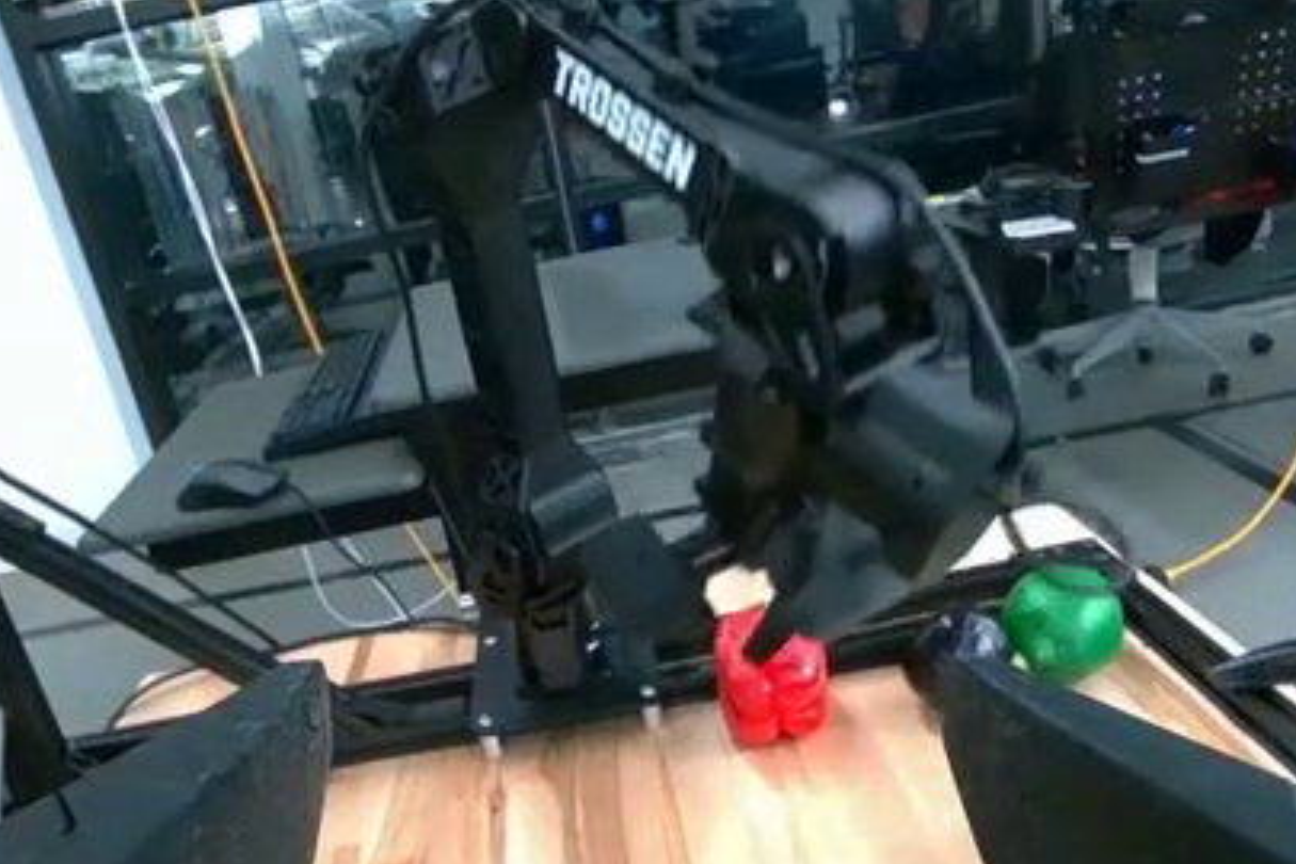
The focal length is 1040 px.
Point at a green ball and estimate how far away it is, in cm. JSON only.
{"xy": [1064, 612], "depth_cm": 60.0}
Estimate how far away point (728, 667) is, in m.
0.627
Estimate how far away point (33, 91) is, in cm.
331.1
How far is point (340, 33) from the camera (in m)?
3.310
